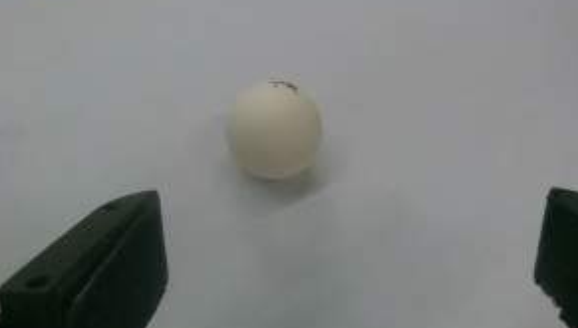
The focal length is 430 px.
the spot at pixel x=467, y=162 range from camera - 20.0 cm
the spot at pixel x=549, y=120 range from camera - 22.3 cm
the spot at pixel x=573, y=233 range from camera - 6.8 cm
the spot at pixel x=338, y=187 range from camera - 18.6 cm
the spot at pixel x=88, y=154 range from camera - 18.9 cm
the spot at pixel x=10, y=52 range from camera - 22.5 cm
